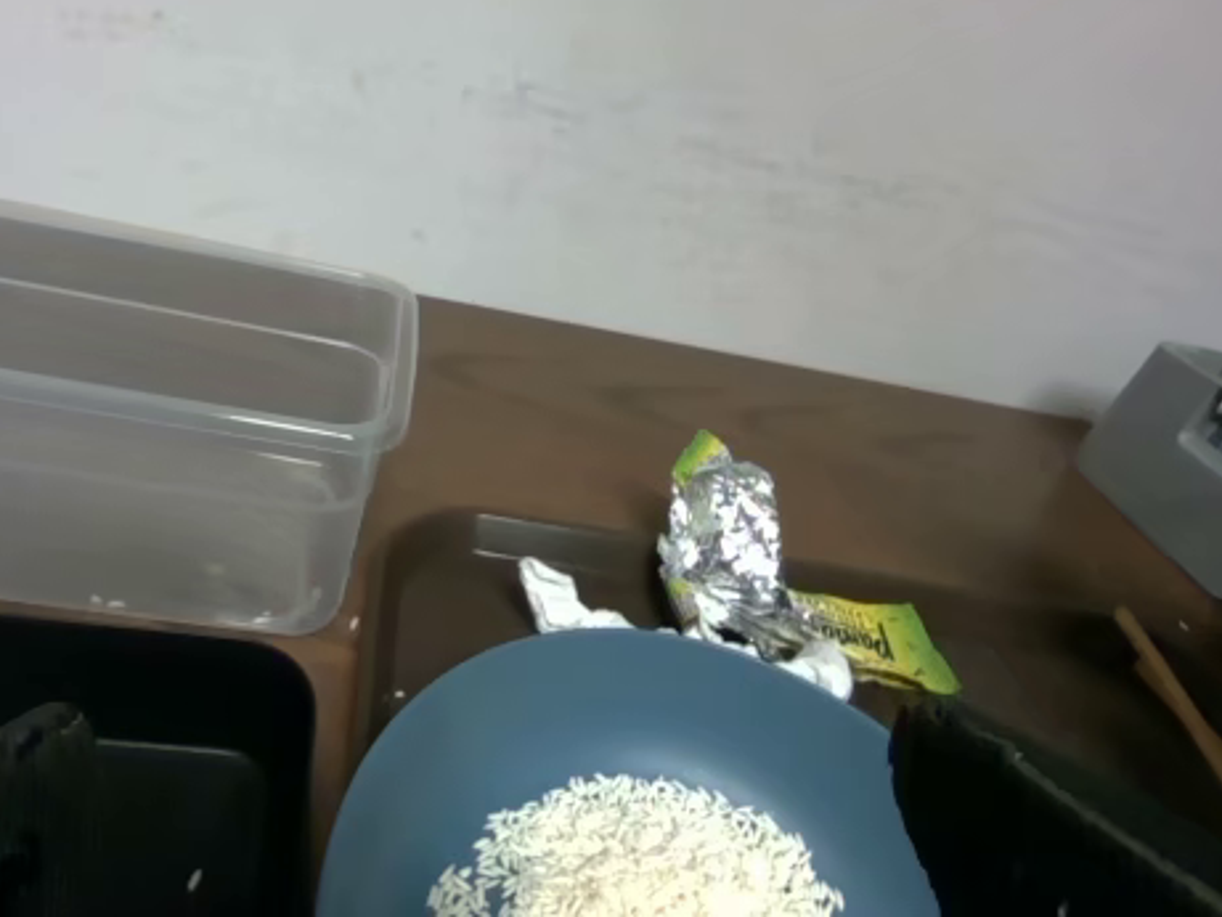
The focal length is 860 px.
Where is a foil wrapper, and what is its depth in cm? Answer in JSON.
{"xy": [724, 576], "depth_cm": 36.0}
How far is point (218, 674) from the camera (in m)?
0.257
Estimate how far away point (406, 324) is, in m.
0.336
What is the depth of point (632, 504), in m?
0.453
